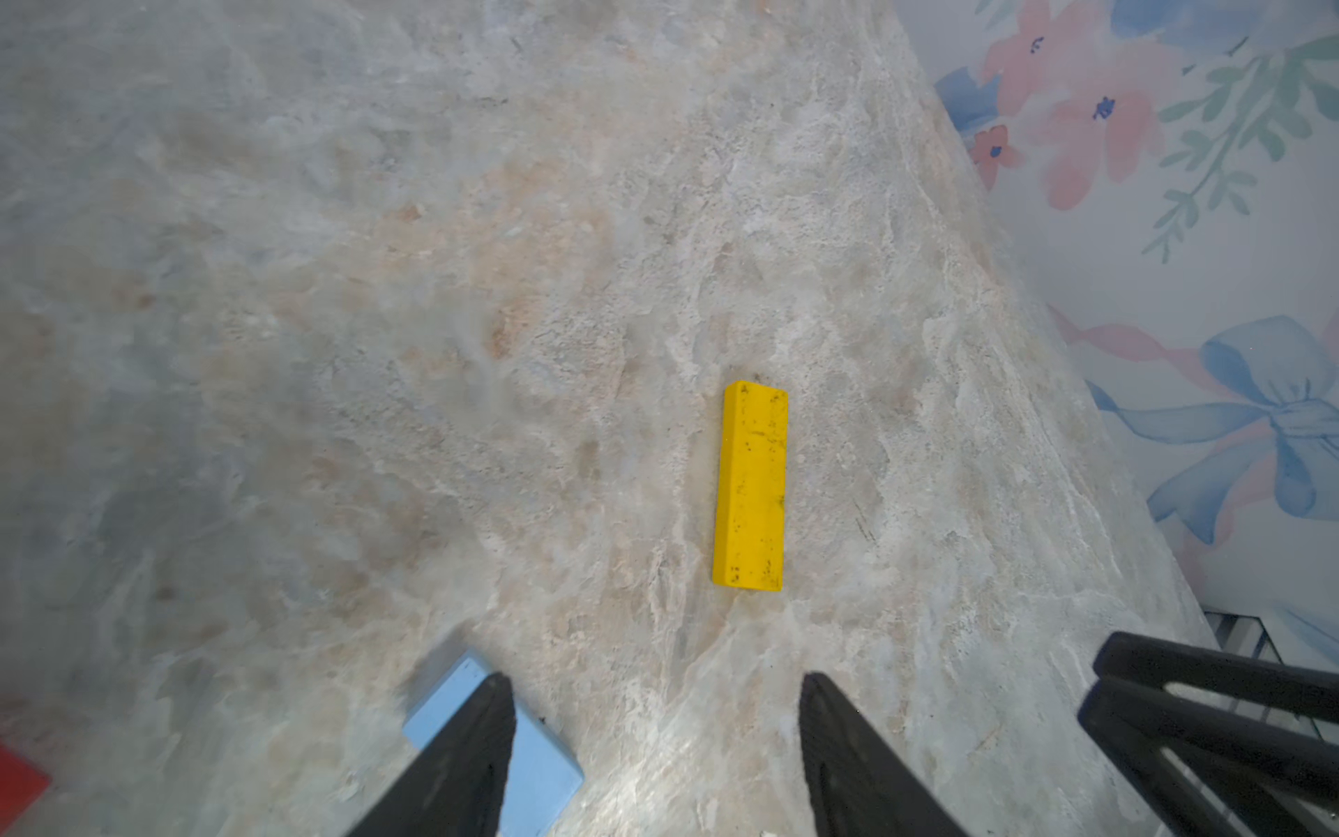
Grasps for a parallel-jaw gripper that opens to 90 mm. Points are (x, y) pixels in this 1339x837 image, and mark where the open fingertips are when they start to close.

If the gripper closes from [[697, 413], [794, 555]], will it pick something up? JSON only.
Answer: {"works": true}

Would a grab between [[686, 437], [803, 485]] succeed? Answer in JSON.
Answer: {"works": true}

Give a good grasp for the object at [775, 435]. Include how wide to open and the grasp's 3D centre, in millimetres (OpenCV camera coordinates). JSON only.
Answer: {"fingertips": [[698, 475], [789, 492]], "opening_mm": 52, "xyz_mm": [42, 27, 231]}

